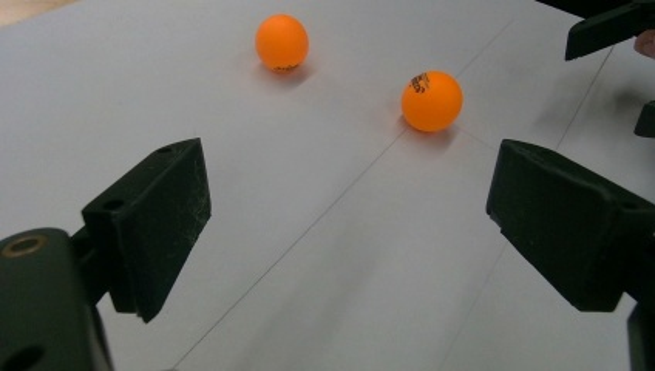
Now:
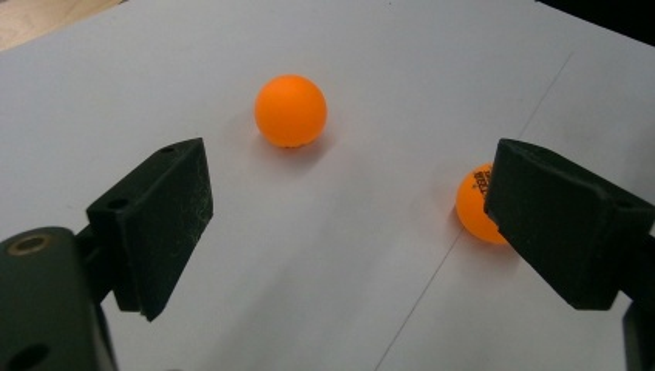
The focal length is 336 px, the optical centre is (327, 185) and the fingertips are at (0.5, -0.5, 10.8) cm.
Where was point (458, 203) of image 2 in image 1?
[403, 107]
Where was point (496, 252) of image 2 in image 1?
[433, 141]
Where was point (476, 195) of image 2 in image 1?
[417, 97]
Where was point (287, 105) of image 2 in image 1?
[279, 34]
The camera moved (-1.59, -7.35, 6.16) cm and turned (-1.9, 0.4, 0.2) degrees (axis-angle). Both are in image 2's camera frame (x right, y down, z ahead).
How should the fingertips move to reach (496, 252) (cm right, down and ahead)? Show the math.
Same point in image 1: (433, 141)
Lens distortion: small
Without the rotation = (433, 141) rotated by (1.9, -0.4, -0.2) degrees = (431, 129)
Disparity in y = 129 - 252 = -123 px
Pixels from centre = 129 - 185 = -56 px
Depth = (focal length * move down - pixels from centre * move ahead) / disparity = (336 * (-7.35) - (-56) * 6.16) / (-123) = (-2469.6 - (-344.96)) / (-123) = -2124.64 / (-123) = 17.3 cm
Right of the camera = (x - centre x) * depth / focal length = (496 - 327) * 17.3 / 336 = 8.7 cm
Down from the camera = (y - centre y) * depth / focal length = (252 - 185) * 17.3 / 336 = 3.4 cm
From the fingertips = (right, down, depth) - fingertips = (8.7, 3.4, 17.3) - (0.5, -0.5, 10.8) = (8.2, 3.9, 6.5) cm
Would the fingertips close on that exact spot? no
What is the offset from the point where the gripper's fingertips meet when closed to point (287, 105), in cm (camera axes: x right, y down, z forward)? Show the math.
Same point in image 1: (279, 34)
Lens distortion: small
Without the rotation = (279, 34) rotated by (1.9, -0.4, -0.2) degrees = (275, 20)
Disparity in y = 20 - 105 = -85 px
Pixels from centre = 20 - 185 = -165 px
Depth = (focal length * move down - pixels from centre * move ahead) / disparity = (336 * (-7.35) - (-165) * 6.16) / (-85) = (-2469.6 - (-1016.4)) / (-85) = -1453.2 / (-85) = 17.1 cm
Right of the camera = (x - centre x) * depth / focal length = (287 - 327) * 17.1 / 336 = -2.0 cm
Down from the camera = (y - centre y) * depth / focal length = (105 - 185) * 17.1 / 336 = -4.1 cm
From the fingertips = (right, down, depth) - fingertips = (-2.0, -4.1, 17.1) - (0.5, -0.5, 10.8) = (-2.5, -3.6, 6.3) cm
Would the fingertips close on that exact spot? no
